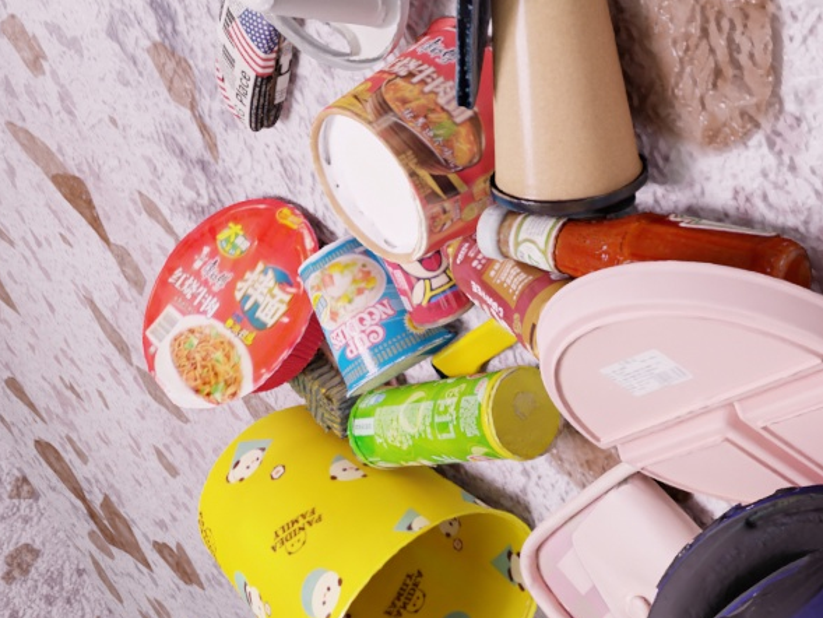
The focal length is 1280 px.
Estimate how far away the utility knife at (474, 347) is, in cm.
99.8
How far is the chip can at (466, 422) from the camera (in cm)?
102.6
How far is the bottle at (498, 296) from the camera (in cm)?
84.4
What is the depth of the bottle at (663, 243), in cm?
74.0
